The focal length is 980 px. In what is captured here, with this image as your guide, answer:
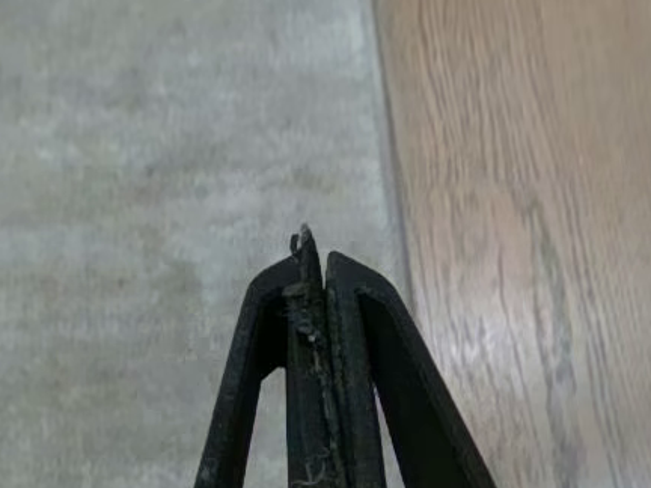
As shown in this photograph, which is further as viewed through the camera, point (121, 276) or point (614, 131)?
point (614, 131)

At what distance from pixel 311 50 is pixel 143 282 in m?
0.243

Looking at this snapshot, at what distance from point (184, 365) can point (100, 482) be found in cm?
10.6

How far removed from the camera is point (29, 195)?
0.766 metres

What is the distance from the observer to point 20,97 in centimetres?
80.1

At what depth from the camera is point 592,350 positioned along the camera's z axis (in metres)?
0.752

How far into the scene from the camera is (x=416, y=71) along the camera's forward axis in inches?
33.06

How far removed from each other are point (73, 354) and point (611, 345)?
1.325 ft

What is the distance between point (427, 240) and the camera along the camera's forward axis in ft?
2.559

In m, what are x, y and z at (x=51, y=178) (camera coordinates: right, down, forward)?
(-0.219, -0.052, 0.773)

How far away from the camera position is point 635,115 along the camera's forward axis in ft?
2.739

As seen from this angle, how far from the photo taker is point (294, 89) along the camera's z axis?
2.679 ft

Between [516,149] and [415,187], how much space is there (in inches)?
3.49

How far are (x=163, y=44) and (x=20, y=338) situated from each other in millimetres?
276

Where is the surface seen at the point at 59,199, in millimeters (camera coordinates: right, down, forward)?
(-211, -35, 766)

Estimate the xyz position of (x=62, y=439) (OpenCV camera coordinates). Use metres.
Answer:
(-0.192, 0.142, 0.692)

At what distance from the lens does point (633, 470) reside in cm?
71.8

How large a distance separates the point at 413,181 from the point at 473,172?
0.161 feet

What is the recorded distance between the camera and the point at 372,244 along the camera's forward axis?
74.0 centimetres
